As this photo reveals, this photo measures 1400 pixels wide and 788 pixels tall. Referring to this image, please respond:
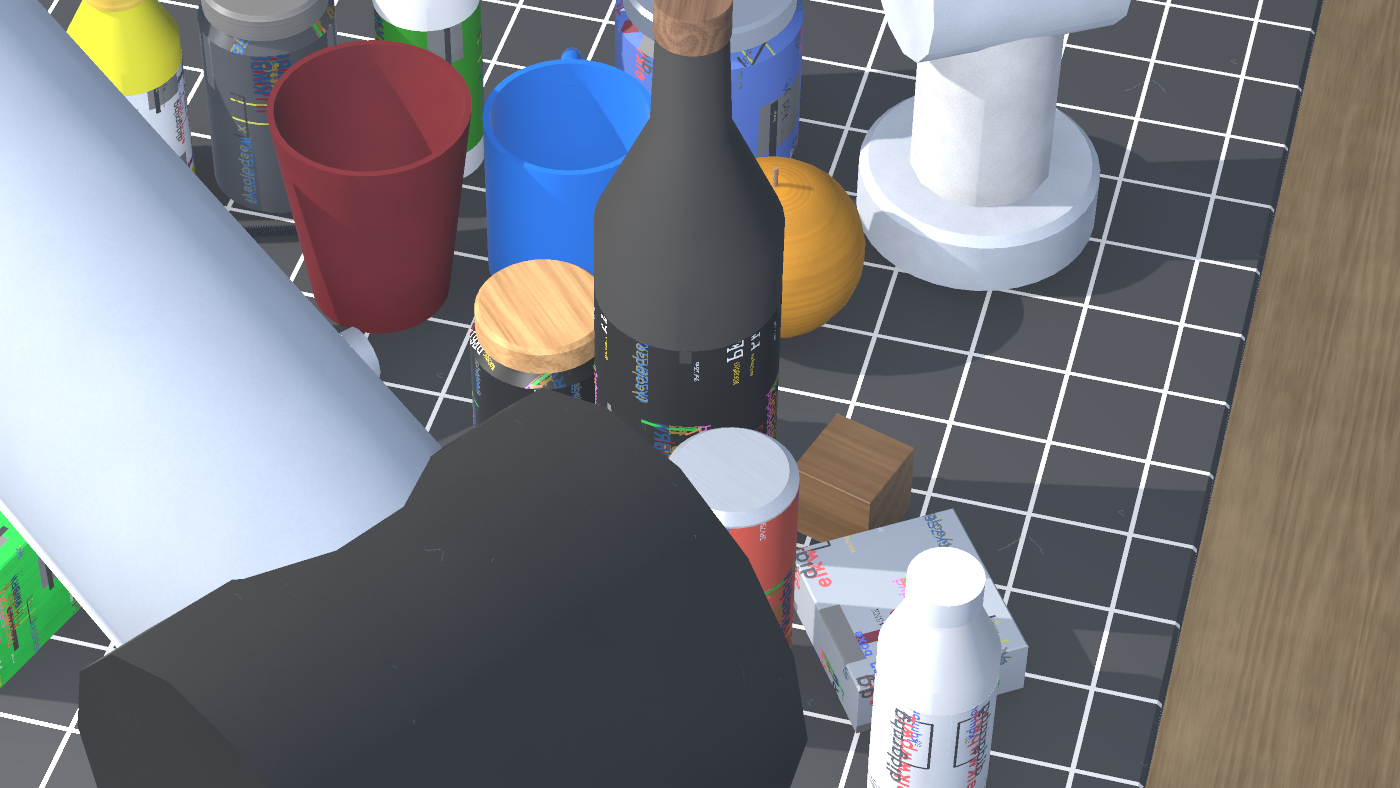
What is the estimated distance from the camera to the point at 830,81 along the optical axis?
1.789 meters

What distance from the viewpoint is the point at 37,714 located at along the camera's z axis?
1.507 meters

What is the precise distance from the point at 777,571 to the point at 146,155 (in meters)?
0.674

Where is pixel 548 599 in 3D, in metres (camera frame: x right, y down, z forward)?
(-0.030, 0.041, 0.733)

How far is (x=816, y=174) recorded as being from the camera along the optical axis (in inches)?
64.41

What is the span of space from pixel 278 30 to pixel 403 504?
2.987 feet

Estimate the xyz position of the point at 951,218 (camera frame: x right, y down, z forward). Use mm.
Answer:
(115, -80, 1671)

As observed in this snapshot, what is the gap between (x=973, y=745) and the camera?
143.3 cm

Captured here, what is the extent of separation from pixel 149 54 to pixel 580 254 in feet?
0.704

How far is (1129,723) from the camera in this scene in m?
1.512

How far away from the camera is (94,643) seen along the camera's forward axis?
1.534 m

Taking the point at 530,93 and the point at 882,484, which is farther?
the point at 530,93

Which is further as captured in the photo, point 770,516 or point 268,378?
point 770,516

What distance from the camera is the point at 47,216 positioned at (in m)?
0.773

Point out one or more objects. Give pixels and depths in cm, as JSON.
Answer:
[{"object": "bottle", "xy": [935, 679], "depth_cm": 140.0}]

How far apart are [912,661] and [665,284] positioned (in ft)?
0.574

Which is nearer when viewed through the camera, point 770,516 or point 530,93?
point 770,516

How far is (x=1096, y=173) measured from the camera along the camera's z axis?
1.697m
